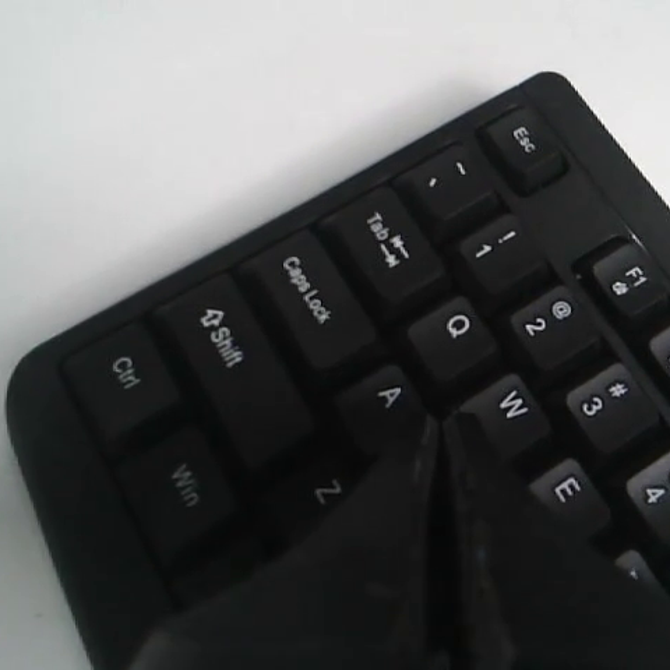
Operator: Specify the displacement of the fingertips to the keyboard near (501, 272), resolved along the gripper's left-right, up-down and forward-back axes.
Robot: Right by 14 mm, then up by 31 mm, then forward by 35 mm
